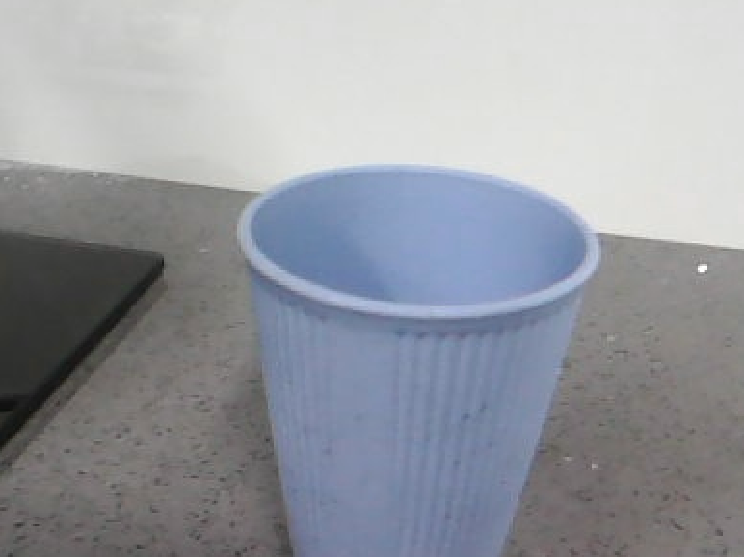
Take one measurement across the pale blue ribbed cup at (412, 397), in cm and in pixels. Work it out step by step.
Actual size ≈ 6.7 cm
Edge pixels: (270, 421), (557, 373)
Size in the image = √((557 − 270)² + (421 − 373)²) = 291 px
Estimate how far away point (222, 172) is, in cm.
51.1
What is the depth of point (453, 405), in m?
0.192
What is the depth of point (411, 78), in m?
0.471
